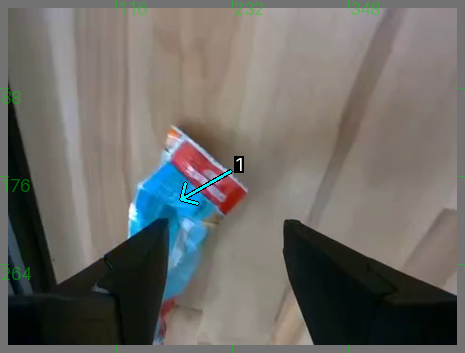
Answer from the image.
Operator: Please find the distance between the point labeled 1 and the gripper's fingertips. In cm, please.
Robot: 2.1 cm
